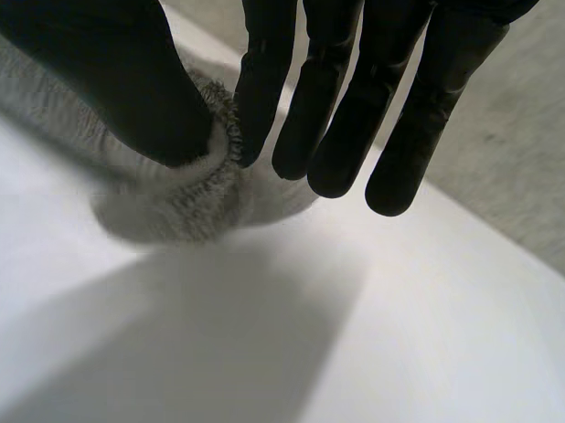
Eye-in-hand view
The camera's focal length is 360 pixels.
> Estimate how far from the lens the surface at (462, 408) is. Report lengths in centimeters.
31.2
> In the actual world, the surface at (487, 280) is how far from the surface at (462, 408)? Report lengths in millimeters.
203
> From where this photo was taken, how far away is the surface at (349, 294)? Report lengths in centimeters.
34.3
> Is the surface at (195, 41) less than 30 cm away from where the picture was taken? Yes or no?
no
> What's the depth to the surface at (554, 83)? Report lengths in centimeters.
49.1
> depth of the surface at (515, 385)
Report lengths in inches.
14.0
